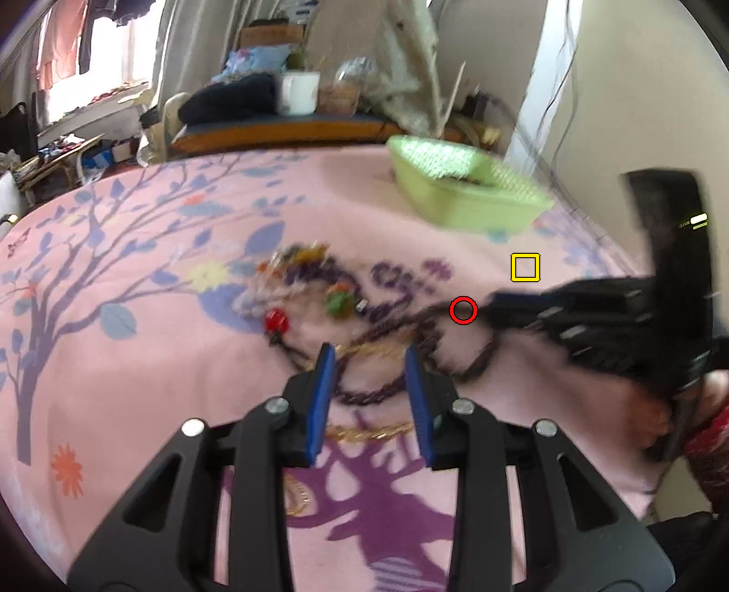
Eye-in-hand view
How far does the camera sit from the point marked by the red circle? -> About 189 mm.
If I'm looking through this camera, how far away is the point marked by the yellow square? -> About 243 mm.
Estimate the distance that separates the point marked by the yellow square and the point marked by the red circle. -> About 108 mm.
